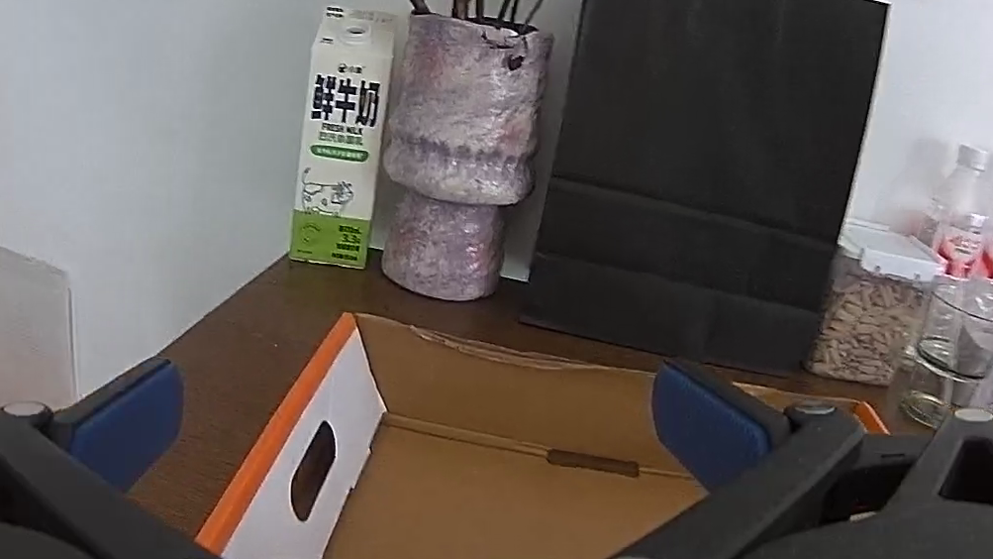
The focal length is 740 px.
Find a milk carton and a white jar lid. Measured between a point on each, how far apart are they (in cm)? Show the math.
Milk carton: at (351, 56), depth: about 64.3 cm
White jar lid: at (890, 254), depth: about 54.2 cm
Difference across the image: about 49.4 cm
Depth difference = 64.3 - 54.2 = 10.1 cm
Straight-line distance = sqrt(difference across the image^2 + depth difference^2) = sqrt(49.4^2 + 10.1^2) = 50.4 cm
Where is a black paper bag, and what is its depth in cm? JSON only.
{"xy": [720, 88], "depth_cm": 56.3}
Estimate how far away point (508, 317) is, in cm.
64.1
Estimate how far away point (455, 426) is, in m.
0.44
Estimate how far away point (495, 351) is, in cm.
42.7
